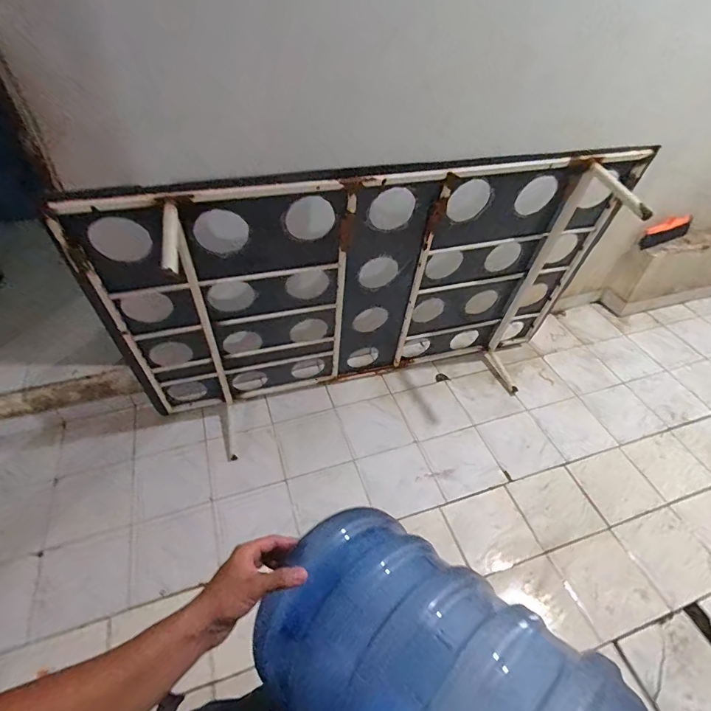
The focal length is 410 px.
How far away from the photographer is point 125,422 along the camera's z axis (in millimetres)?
1823

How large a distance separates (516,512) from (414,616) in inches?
52.40

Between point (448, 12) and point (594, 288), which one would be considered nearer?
point (448, 12)

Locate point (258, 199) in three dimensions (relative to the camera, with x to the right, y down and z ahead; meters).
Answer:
(-0.281, -0.452, 1.197)

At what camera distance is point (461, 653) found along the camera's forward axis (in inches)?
15.20

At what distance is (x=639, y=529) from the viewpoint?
156.2 cm

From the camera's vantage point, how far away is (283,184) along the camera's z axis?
1154mm

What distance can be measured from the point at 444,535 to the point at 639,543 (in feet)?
2.374

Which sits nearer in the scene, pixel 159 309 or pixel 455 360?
pixel 159 309

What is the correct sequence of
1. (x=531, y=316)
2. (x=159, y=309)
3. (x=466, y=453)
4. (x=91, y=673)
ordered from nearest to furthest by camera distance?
1. (x=91, y=673)
2. (x=159, y=309)
3. (x=466, y=453)
4. (x=531, y=316)

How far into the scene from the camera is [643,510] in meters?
1.613

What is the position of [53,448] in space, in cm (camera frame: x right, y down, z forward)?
(-118.5, 36.6, 162.1)

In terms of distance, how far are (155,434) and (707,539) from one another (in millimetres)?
2196

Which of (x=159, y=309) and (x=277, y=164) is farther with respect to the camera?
(x=277, y=164)

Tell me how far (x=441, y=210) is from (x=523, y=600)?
1.333 metres

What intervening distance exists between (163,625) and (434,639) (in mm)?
284

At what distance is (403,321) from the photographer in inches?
72.46

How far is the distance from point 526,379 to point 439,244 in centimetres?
95.2

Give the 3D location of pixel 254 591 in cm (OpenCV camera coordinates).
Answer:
(-11.3, 26.5, 46.5)

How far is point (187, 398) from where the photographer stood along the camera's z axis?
1.754 meters

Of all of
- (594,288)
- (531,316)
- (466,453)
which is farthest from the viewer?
(594,288)

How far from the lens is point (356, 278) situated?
5.065ft

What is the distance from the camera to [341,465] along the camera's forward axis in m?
1.651
